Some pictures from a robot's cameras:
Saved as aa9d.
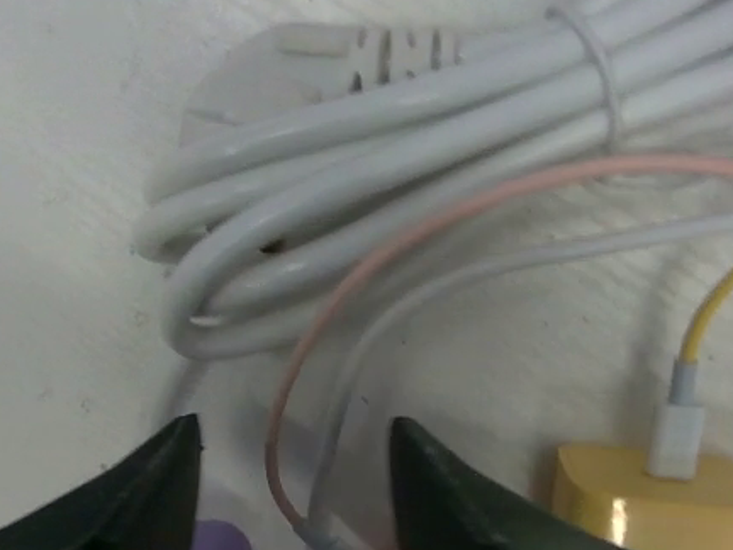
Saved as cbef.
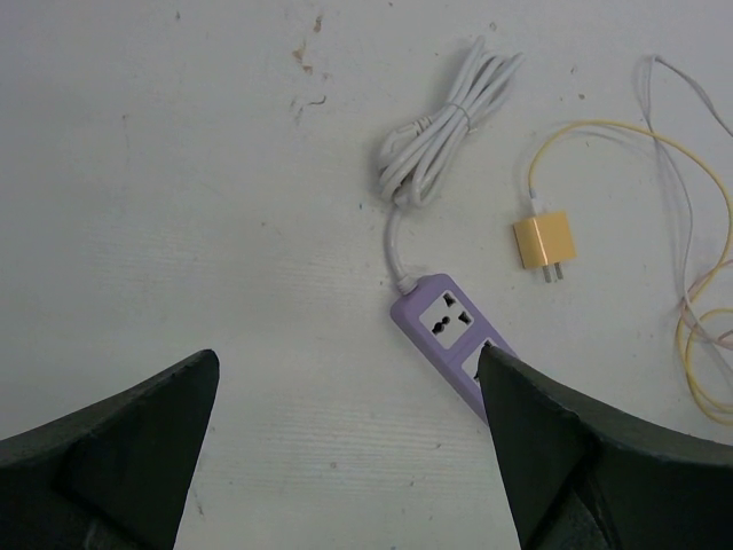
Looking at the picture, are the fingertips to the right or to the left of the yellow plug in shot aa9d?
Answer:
left
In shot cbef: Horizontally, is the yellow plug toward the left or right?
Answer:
right
